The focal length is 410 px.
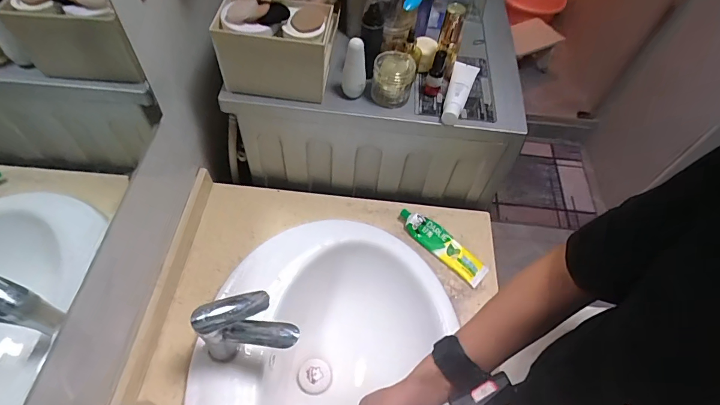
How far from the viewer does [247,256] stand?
0.80m

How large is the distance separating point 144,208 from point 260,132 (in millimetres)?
253

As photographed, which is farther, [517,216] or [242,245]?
[517,216]

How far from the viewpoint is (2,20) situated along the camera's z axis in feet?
2.14

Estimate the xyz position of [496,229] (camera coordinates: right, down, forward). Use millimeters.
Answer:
(590, 115, 1758)

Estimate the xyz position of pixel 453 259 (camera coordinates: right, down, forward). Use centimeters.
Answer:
(18.9, 11.4, 81.8)

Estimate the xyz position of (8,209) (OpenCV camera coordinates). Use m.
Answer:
(-0.686, 0.015, 0.794)

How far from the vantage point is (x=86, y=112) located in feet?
2.57

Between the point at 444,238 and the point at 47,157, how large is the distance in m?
0.91

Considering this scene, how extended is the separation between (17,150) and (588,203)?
6.552 feet

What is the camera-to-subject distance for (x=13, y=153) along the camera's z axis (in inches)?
36.13

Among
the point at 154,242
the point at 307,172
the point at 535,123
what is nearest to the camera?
the point at 154,242

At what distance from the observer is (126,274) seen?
0.65 metres

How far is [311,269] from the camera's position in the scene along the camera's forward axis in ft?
2.77

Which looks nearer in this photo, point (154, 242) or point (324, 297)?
point (154, 242)

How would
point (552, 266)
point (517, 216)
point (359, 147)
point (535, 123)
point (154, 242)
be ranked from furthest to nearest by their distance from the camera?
1. point (535, 123)
2. point (517, 216)
3. point (359, 147)
4. point (154, 242)
5. point (552, 266)

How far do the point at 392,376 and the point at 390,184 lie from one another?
391mm

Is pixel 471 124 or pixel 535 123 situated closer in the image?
pixel 471 124

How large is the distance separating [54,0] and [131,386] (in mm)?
622

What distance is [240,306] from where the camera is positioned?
56.0 centimetres

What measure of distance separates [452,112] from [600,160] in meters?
1.34

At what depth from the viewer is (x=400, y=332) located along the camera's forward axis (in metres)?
0.82

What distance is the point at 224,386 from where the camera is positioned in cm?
65.0
